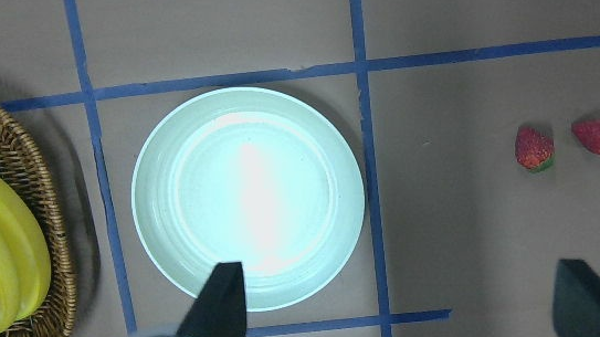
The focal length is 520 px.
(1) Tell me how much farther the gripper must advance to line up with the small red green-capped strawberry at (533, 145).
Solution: around 28.1 cm
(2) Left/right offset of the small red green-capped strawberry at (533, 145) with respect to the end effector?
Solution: 12.6 cm to the right
